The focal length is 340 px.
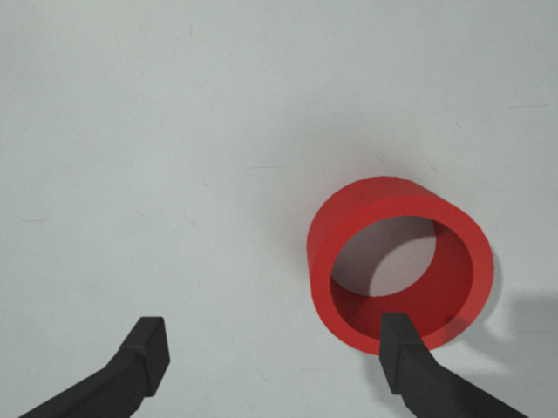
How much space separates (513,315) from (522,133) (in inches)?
5.05

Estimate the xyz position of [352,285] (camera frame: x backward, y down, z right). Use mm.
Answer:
(-236, 53, 52)

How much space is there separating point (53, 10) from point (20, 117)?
2.67 inches

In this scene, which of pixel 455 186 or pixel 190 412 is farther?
pixel 190 412

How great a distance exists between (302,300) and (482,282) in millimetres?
113

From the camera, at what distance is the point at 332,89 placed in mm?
199

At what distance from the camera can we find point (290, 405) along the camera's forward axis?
269 mm

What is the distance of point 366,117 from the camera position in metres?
0.203

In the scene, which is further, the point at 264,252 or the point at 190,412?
the point at 190,412

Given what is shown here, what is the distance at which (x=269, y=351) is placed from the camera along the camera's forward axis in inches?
10.01

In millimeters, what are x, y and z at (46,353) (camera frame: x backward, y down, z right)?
(-261, 112, -180)

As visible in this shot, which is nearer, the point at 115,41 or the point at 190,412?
the point at 115,41

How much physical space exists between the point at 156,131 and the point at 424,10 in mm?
169

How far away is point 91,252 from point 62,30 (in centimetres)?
13.9

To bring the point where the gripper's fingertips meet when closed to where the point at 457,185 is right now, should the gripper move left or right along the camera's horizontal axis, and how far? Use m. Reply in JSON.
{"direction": "right", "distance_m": 0.115}

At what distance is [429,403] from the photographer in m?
0.079

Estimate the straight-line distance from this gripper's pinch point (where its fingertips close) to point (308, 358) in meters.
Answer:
0.169

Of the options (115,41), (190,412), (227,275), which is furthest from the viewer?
(190,412)

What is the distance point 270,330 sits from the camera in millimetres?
249

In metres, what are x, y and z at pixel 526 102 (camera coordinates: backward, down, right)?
(-0.197, -0.063, 0.145)

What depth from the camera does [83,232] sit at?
0.756ft

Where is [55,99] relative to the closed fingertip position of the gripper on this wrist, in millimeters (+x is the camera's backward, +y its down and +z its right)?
(-100, -107, -134)

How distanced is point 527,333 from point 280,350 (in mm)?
180

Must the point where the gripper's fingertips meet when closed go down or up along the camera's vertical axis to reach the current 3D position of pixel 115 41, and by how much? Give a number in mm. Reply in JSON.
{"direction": "up", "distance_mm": 137}

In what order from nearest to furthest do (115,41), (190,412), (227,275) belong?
(115,41), (227,275), (190,412)

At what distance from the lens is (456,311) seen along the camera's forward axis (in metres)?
0.187

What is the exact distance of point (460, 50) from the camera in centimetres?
19.1
